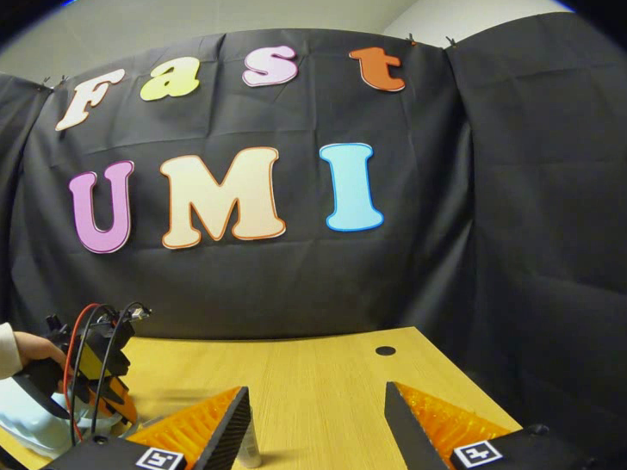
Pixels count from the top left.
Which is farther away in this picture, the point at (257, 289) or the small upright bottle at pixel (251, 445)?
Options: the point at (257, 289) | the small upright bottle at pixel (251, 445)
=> the point at (257, 289)
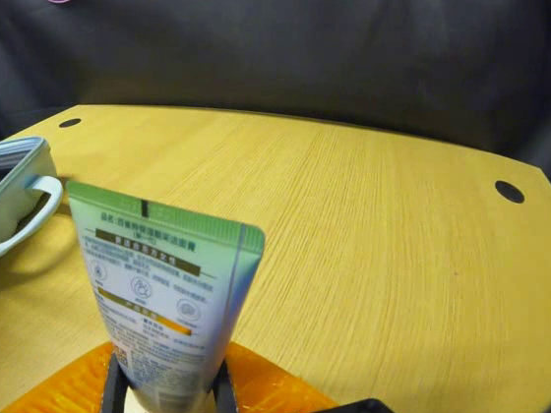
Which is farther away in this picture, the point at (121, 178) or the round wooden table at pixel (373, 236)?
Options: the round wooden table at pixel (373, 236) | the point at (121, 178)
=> the point at (121, 178)
